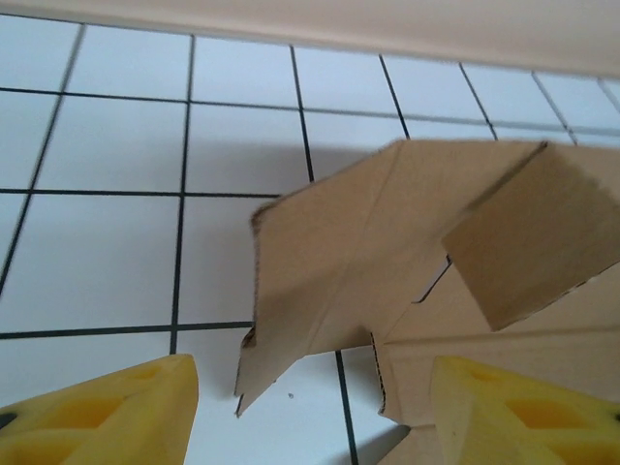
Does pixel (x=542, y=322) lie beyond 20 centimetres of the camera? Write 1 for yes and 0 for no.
1
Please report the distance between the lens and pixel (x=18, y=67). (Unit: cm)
It's roughly 31.6 centimetres from the lens.
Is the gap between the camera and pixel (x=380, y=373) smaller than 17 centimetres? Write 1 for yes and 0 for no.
0
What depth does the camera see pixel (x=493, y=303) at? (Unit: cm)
14.2 centimetres, roughly.
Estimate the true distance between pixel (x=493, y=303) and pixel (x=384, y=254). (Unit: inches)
Looks like 1.7 inches.
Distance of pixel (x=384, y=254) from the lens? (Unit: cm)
That's 15.3 centimetres.
